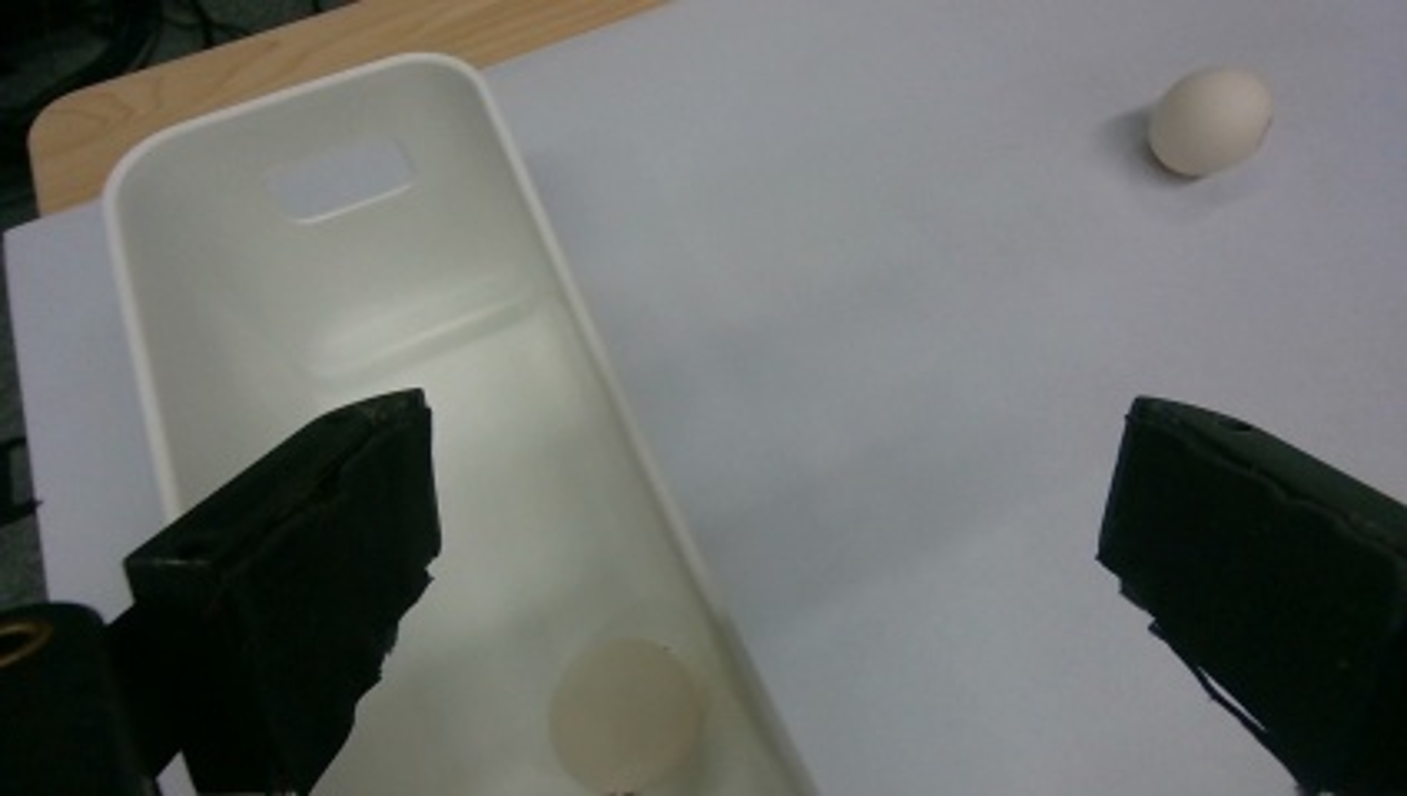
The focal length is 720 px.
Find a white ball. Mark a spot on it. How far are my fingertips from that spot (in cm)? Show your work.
Where the fingertips would meet: at (764, 446), depth: about 11.4 cm
White ball: at (1212, 111), depth: about 26.8 cm
Ahead = object depth - fingertip depth = 26.8 - 11.4 = 15.4 cm
Right of the fingertips: about 18.2 cm
Down from the fingertips: about -11.6 cm
Total distance = sqrt(ahead^2 + right^2 + down^2) = sqrt(15.4^2 + 18.2^2 + (-11.6)^2) = 26.5 cm
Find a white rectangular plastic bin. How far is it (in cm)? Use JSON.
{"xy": [340, 260], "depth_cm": 24.0}
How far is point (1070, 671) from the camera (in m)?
0.220
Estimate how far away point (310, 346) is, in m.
0.254
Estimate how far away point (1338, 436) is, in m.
0.251
